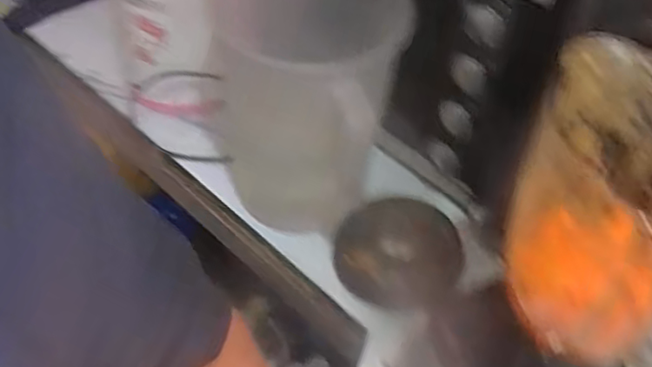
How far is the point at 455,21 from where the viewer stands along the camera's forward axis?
623 millimetres

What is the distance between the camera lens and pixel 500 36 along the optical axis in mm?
597

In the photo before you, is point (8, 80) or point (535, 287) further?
point (535, 287)

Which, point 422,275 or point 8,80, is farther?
point 422,275

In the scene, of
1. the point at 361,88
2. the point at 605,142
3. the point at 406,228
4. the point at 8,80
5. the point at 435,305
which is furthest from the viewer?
the point at 406,228

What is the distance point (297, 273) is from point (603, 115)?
1.311ft

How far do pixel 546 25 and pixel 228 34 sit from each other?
372 millimetres

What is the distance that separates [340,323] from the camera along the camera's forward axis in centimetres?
70.7

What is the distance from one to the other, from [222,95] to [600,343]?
54.2 cm

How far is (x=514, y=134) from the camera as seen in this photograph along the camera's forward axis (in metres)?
0.67

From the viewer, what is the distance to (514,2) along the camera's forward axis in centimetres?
56.8

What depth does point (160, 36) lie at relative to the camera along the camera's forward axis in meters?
0.79

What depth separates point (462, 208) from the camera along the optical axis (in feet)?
2.64

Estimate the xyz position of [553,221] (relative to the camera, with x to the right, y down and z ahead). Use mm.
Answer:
(166, 28, 473)

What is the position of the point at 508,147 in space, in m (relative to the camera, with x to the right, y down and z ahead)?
(0.192, -0.038, 0.680)

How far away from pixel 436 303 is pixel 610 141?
280 mm

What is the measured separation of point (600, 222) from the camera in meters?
0.47

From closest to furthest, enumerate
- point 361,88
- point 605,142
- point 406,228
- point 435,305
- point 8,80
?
1. point 8,80
2. point 605,142
3. point 361,88
4. point 435,305
5. point 406,228

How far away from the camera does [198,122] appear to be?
876 millimetres

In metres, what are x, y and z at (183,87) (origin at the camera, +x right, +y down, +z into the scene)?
(-0.181, -0.123, 0.827)

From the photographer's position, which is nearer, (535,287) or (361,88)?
(535,287)

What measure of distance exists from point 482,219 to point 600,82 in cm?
37.5

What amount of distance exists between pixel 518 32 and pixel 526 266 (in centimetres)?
22.1
